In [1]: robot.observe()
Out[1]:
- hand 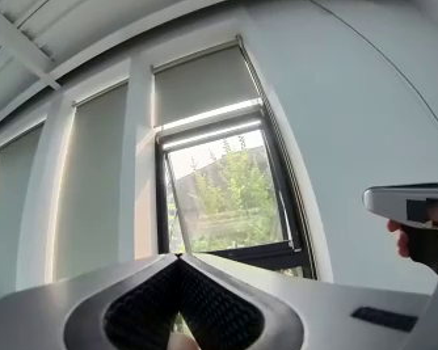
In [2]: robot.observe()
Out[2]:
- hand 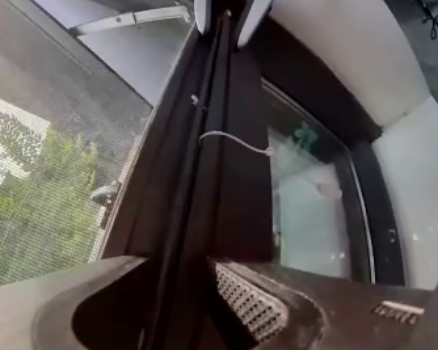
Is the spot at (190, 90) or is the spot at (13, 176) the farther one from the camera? the spot at (13, 176)
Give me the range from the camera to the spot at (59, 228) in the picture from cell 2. roughly 0.33 m
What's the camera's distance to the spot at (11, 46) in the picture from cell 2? roughly 0.25 m
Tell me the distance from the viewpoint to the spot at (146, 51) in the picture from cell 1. roughly 1.26 m
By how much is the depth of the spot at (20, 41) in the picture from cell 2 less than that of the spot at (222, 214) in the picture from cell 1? 1.03 m
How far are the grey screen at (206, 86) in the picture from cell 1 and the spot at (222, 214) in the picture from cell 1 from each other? roughly 0.86 m
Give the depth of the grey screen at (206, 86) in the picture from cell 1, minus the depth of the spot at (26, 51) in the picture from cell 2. 0.98 m
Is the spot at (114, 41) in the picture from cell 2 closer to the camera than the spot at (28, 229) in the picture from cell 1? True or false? true
